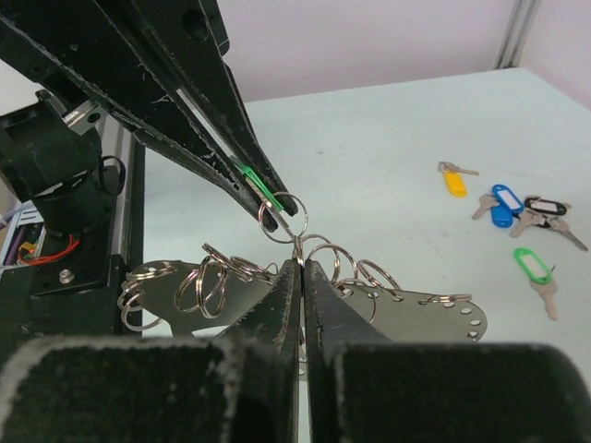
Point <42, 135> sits 35 centimetres from the camera.
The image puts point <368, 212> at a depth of 47 centimetres.
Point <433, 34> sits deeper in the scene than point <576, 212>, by 27 centimetres.
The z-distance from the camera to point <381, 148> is 56 centimetres.
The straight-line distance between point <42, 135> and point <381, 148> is 41 centimetres.
